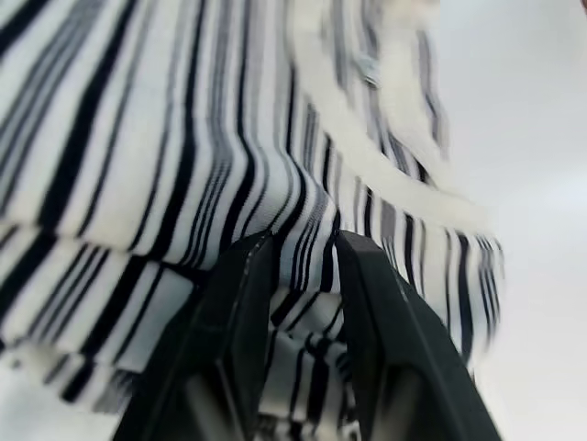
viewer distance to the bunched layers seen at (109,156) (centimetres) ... 7.7
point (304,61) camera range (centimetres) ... 13.0
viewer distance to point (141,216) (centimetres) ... 7.8
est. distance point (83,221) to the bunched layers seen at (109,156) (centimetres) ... 1.9
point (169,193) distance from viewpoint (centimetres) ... 8.3
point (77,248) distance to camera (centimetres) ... 7.1
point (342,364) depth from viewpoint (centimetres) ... 9.4
